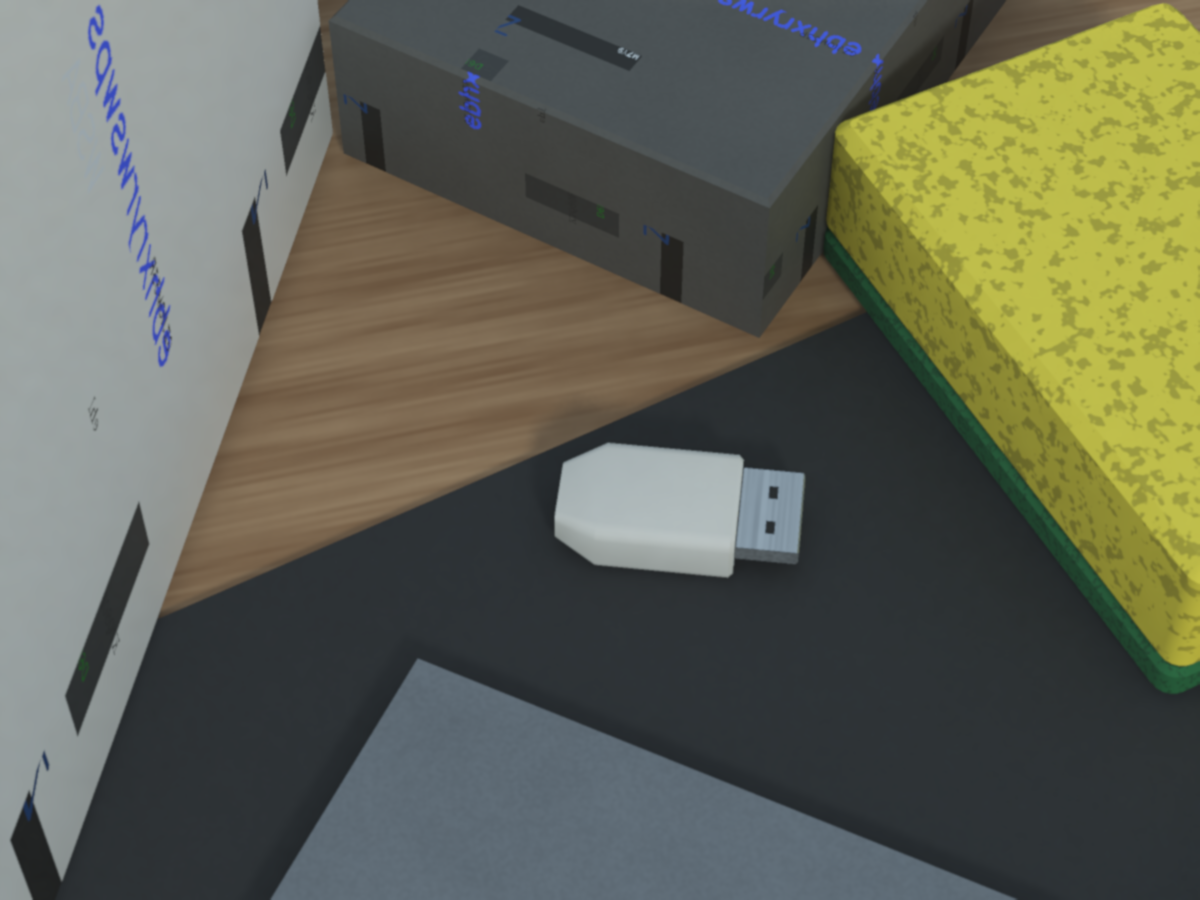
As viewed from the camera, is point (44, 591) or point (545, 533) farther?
point (545, 533)

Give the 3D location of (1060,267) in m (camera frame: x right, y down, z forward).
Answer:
(0.065, -0.026, 0.352)

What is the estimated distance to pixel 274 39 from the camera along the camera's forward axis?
36.5 centimetres

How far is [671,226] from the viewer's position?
0.38m

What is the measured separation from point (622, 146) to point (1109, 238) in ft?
0.23

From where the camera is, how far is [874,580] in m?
0.35

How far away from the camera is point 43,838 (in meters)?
0.31

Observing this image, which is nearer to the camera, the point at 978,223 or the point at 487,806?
the point at 487,806

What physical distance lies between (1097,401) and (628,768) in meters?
0.08

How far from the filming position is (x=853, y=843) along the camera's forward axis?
1.062 ft

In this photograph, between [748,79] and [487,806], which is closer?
[487,806]

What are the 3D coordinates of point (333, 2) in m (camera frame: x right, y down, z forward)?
(-0.046, -0.077, 0.430)

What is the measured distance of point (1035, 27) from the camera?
0.43m

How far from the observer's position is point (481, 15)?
38.3 centimetres

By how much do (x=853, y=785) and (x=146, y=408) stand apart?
106 mm

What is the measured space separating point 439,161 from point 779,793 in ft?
0.39

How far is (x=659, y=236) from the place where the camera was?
0.38 m

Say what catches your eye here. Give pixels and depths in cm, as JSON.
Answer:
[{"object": "plug", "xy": [677, 510], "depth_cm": 35.1}]
